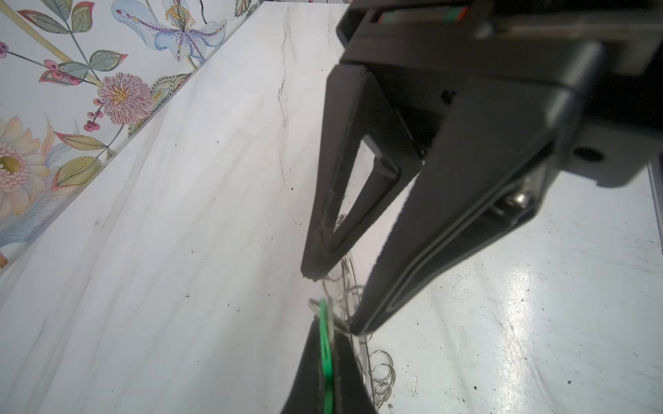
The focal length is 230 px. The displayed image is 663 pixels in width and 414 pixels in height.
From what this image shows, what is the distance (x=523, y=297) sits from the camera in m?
0.21

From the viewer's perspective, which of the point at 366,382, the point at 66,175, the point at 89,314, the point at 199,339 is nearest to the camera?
the point at 366,382

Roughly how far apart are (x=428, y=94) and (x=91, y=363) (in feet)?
1.26

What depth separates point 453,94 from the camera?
0.07 metres

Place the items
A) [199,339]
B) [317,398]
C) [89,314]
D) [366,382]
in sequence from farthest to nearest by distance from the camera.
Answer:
[89,314]
[199,339]
[366,382]
[317,398]

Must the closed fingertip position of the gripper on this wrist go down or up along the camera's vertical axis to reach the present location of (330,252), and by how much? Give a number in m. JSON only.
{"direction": "up", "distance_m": 0.029}

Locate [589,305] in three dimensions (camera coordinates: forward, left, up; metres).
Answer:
(0.204, -0.230, -0.086)

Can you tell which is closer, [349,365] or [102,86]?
[349,365]

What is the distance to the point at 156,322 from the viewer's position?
25.6cm

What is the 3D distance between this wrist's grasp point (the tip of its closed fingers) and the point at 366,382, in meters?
0.15

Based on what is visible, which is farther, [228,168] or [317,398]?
[228,168]

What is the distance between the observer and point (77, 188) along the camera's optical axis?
15.80 inches

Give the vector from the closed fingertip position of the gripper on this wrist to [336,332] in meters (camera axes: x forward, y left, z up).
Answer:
(-0.011, -0.004, 0.007)

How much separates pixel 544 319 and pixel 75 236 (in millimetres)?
567

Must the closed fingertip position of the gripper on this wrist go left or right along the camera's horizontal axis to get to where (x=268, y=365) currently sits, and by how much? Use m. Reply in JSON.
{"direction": "left", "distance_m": 0.055}

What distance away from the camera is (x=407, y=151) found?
11.3 cm

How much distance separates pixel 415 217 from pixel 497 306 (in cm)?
21.7

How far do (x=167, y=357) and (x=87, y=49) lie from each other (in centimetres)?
44.9

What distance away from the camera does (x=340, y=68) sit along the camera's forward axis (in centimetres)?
8.8

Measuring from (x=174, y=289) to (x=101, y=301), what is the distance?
0.09 meters

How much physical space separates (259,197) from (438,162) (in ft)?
0.92

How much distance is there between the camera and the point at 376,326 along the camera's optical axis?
88 mm

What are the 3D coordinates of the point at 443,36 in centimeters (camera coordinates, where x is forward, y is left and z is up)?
(6.6, -3.3, 4.4)

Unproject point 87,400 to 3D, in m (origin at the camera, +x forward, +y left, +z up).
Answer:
(0.230, 0.238, -0.185)

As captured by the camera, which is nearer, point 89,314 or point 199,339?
point 199,339

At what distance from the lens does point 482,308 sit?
21.5cm

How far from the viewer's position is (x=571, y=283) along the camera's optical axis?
214mm
